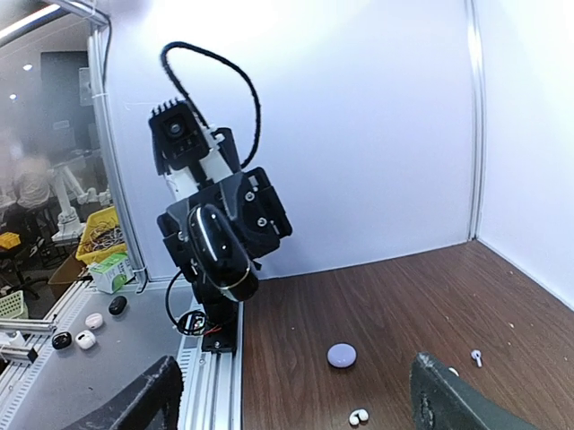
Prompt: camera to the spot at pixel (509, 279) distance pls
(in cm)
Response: Approximately 60.7 cm.

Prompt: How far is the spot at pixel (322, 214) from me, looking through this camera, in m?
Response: Approximately 0.793 m.

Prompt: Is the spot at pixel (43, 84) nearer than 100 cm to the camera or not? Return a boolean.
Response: True

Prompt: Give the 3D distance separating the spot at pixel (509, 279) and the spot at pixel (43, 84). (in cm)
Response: Approximately 130.1 cm.

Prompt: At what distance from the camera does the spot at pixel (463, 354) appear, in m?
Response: Approximately 0.441 m.

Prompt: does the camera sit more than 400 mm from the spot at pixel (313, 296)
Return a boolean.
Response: True

